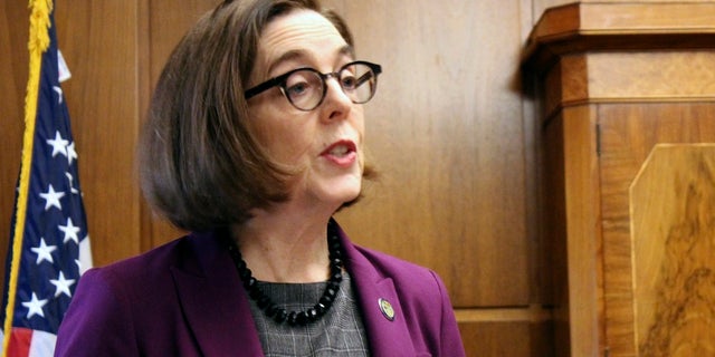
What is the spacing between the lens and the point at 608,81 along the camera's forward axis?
2.77m

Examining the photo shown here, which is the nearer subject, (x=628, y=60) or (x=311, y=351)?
(x=311, y=351)

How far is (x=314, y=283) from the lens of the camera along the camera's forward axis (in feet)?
5.06

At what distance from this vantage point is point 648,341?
2670 mm

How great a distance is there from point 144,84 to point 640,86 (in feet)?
5.46

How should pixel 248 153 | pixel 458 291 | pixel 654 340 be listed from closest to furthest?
pixel 248 153 < pixel 654 340 < pixel 458 291

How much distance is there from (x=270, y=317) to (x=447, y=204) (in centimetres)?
179

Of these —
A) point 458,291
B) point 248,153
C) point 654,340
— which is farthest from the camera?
point 458,291

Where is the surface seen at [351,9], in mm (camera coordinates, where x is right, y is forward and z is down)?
(-22, 3227, -601)

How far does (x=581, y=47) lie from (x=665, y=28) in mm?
249

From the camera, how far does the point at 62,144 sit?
2.81 metres

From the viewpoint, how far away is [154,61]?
3.20m

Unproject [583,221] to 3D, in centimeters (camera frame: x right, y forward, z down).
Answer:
(69, 276, 13)

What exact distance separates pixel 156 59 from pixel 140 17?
165mm

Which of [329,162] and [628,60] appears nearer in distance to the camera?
[329,162]

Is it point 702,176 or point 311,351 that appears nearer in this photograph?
point 311,351

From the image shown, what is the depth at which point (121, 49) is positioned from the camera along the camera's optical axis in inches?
126

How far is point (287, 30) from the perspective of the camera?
1.52 meters

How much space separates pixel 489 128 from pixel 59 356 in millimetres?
2113

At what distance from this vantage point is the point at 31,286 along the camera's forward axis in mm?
2633

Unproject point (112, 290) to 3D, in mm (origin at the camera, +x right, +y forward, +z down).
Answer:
(-368, 1364, 169)

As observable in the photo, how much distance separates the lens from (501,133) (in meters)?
3.21

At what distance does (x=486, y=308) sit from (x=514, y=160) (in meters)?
0.53
